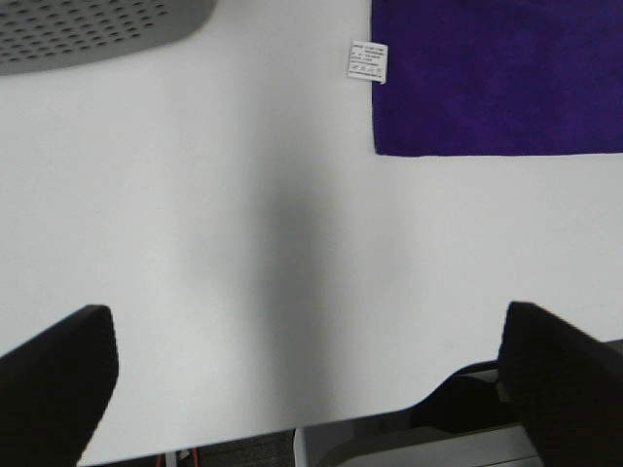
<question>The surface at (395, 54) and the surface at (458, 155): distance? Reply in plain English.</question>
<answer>approx 8.9 cm</answer>
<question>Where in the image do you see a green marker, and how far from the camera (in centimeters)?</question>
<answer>I don't see the green marker anywhere in the frame.</answer>
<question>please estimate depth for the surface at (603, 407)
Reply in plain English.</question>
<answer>It's 8.5 cm away.</answer>
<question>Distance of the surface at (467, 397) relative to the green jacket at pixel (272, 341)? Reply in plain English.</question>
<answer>I don't see the green jacket anywhere in the frame.</answer>
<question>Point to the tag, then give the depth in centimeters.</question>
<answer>(369, 60), 35.1 cm</answer>
